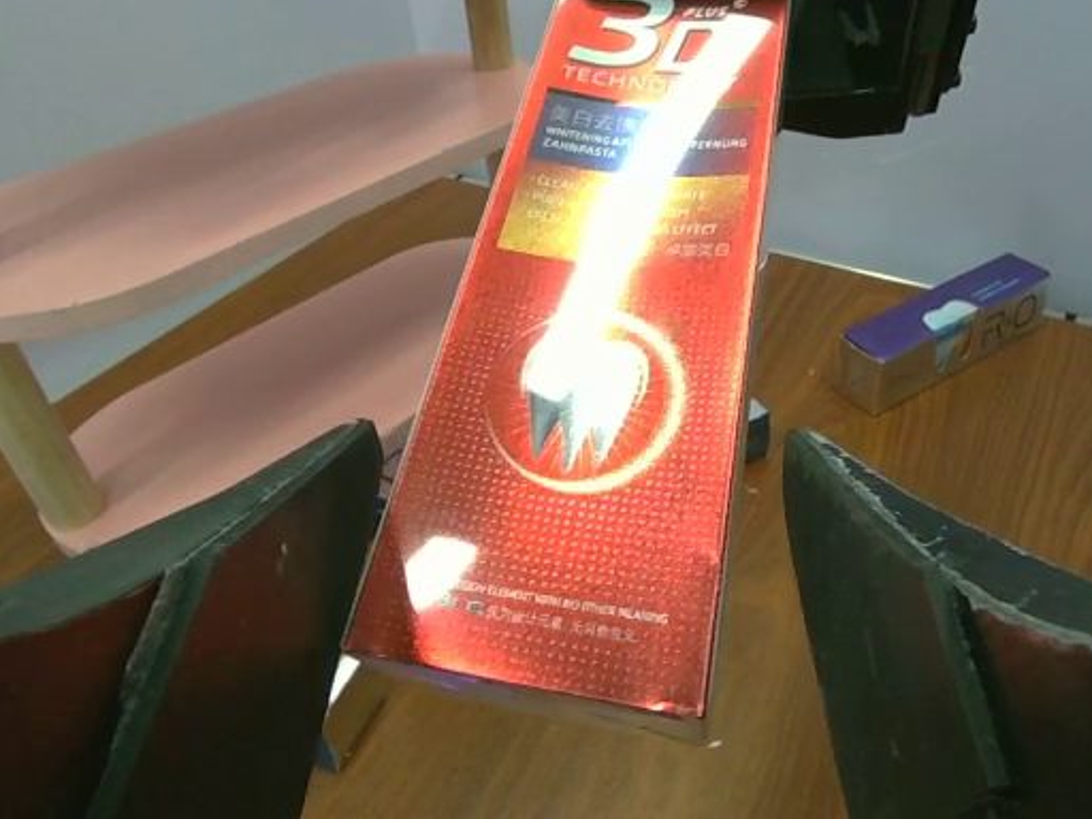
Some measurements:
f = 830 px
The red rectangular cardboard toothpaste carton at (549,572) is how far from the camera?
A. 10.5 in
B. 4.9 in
B
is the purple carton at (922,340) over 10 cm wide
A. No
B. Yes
A
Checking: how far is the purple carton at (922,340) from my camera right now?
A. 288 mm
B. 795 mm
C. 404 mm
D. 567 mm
D
